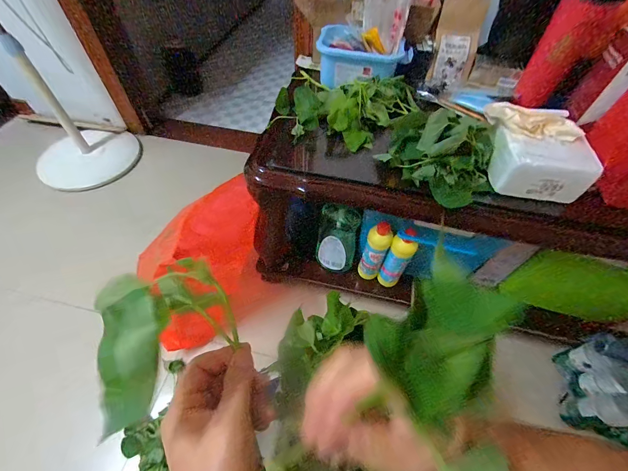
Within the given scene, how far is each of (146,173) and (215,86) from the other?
0.596 meters

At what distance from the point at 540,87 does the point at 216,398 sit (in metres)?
0.842

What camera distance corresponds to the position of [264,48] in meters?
1.596

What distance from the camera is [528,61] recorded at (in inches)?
26.01

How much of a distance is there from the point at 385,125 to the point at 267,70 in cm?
130.8

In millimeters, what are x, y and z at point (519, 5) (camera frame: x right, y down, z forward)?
(449, -503, 644)

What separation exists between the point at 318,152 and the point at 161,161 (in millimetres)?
1135

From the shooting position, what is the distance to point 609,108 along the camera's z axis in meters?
0.587

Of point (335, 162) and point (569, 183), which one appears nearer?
point (569, 183)

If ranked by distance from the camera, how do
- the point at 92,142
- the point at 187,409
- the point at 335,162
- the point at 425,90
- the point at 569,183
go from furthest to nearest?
the point at 92,142
the point at 425,90
the point at 335,162
the point at 569,183
the point at 187,409

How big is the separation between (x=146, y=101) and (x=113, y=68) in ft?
0.568

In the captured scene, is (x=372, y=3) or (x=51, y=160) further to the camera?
(x=51, y=160)

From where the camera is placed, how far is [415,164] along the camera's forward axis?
54.5 cm

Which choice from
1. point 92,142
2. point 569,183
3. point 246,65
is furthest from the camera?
point 246,65

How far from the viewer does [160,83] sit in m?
1.433

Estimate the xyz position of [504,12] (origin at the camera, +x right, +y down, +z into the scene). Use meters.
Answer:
(0.438, -0.513, 0.676)

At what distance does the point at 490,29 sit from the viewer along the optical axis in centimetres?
71.3

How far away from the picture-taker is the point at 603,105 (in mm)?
579

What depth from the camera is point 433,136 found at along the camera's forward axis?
20.70 inches

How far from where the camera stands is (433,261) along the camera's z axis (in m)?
0.699

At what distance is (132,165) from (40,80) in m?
0.412

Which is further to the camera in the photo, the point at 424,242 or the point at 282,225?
the point at 282,225

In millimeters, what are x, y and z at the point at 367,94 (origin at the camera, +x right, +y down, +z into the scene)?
(116, -309, 644)
